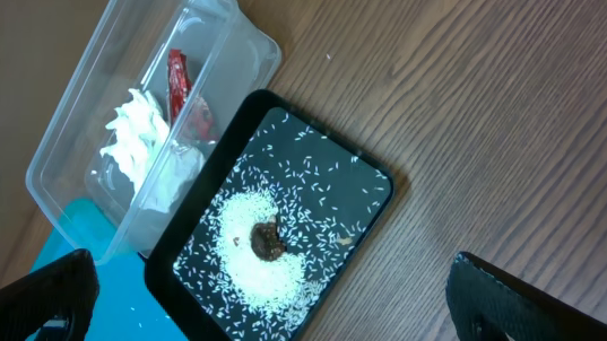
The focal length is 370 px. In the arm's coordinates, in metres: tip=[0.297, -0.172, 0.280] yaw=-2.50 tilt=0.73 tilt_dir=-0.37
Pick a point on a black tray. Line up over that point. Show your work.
Black tray: pixel (365, 178)
Spot straight below the gripper: (402, 220)
Error right in the picture ≈ -0.033 m
Error up in the picture ≈ 0.041 m
Picture right, in the arm's axes = (cos(yaw), sin(yaw)) = (cos(-2.50), sin(-2.50)) = (-0.801, -0.598)
Picture up, in the arm's axes = (-sin(yaw), cos(yaw)) = (0.598, -0.801)
Move = error right * picture right + error up * picture up = -0.033 * (-0.801, -0.598) + 0.041 * (0.598, -0.801) = (0.051, -0.013) m
New position = tip + move = (0.297, -0.172) + (0.051, -0.013) = (0.348, -0.185) m
Distance to move = sqrt(0.051^2 + (-0.013)^2) = 0.053 m
Lined up already (within 0.02 m)? 0.053 >= 0.02, so no
